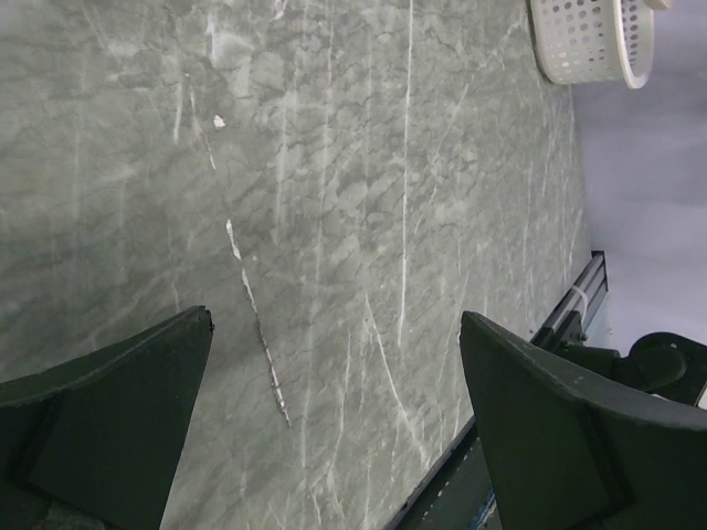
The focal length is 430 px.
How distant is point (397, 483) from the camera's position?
28.4 centimetres

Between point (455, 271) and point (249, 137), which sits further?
point (455, 271)

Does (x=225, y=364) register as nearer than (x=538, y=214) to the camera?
Yes

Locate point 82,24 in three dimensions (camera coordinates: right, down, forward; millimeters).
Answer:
(-93, -84, 147)

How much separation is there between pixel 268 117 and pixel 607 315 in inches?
28.14

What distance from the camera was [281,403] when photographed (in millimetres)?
212

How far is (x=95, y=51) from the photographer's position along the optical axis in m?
0.150

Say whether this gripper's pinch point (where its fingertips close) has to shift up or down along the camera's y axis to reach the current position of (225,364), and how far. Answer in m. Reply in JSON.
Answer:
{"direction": "down", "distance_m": 0.025}

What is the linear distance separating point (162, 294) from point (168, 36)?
0.334 ft

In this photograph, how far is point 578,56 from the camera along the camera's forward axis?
1.464 ft

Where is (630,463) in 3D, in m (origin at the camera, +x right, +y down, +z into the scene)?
(0.038, 0.026, 0.058)

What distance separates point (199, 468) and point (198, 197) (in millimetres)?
113

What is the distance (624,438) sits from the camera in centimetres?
5.9

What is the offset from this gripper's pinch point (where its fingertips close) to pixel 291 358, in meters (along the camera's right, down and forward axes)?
(-0.025, 0.028, 0.067)

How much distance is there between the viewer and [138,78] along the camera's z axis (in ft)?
0.527

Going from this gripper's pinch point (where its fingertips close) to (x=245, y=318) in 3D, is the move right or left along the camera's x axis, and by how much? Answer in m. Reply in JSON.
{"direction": "left", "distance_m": 0.042}

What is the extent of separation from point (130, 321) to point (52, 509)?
0.303 feet

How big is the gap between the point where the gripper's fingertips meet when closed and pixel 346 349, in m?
0.101

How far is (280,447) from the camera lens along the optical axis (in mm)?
211

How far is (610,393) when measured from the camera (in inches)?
3.07

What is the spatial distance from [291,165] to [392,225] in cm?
8.8

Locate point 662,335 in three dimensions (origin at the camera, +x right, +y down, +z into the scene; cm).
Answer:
(31.7, 6.9, 43.7)

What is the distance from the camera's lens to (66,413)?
7.5 cm

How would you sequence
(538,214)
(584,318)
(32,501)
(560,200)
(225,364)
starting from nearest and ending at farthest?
(32,501), (225,364), (538,214), (560,200), (584,318)

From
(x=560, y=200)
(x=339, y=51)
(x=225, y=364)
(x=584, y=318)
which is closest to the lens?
(x=225, y=364)

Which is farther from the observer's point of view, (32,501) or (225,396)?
(225,396)

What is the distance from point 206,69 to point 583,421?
0.607ft
